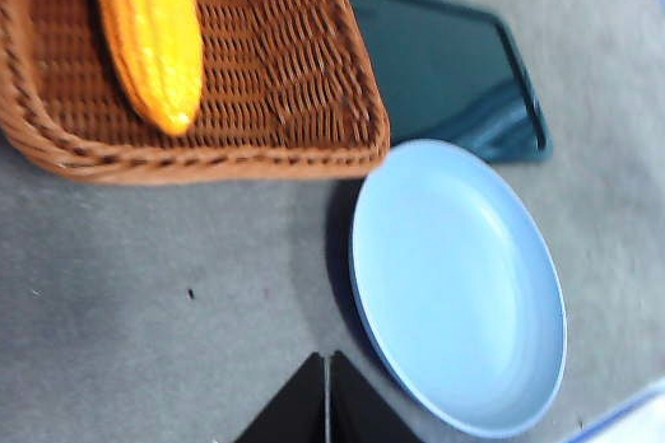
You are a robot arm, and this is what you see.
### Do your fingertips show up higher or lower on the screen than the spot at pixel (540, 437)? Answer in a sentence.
In the image, the fingertips appear higher than the spot at pixel (540, 437).

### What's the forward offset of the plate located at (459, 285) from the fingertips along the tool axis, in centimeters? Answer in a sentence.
The approach depth from the fingertips to the plate located at (459, 285) is about 27 centimeters.

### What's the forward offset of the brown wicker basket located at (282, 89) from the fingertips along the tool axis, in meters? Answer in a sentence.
The gripper's remaining advance to be level with the brown wicker basket located at (282, 89) is 0.25 meters.

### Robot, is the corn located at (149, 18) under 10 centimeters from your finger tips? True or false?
false

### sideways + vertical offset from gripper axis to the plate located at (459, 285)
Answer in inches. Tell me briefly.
Move 4 inches right and 4 inches down.

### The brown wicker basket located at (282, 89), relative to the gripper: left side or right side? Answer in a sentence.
To reach the brown wicker basket located at (282, 89), the hand has to go left.

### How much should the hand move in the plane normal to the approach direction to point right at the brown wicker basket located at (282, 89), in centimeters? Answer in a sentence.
It's 3 centimeters left and 3 centimeters up in the gripper's frame.

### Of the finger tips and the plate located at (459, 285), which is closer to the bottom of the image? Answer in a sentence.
The finger tips are closer to the bottom edge than the plate located at (459, 285).

